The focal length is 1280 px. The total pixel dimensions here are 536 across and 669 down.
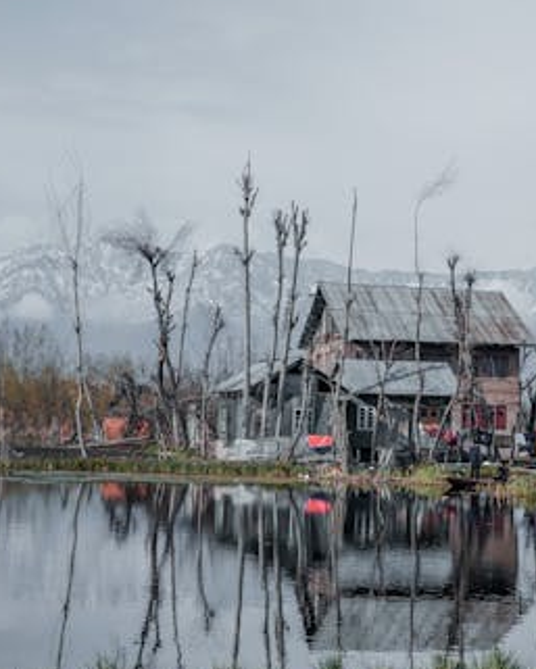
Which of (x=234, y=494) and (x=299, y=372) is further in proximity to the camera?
(x=299, y=372)

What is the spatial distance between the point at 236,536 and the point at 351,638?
1342 cm

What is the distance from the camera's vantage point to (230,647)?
18150mm

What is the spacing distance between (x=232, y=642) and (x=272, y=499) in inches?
1050

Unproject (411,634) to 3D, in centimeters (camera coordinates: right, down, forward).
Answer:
(213, 442, 1941)

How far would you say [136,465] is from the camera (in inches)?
2140

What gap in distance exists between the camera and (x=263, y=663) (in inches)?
671

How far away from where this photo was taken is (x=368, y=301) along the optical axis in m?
76.8

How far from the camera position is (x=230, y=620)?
20.4 meters

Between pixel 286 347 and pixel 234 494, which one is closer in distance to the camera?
pixel 234 494

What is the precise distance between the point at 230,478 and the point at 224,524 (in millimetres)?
16202

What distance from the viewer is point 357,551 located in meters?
29.7

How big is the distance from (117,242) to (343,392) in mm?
14252

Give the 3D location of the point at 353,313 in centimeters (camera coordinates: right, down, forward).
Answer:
(499, -121, 7505)

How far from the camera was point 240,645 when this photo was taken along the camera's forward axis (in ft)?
60.3

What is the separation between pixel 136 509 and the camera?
3853cm

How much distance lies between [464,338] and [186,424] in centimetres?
1913

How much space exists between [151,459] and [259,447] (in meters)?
6.16

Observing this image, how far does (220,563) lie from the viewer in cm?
2689

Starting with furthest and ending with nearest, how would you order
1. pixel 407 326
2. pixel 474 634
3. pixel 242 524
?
1. pixel 407 326
2. pixel 242 524
3. pixel 474 634

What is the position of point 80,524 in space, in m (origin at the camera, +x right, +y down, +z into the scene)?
(-4.85, 4.89, 33.95)

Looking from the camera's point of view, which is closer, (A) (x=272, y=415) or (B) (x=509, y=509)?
(B) (x=509, y=509)

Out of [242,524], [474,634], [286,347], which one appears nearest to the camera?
[474,634]
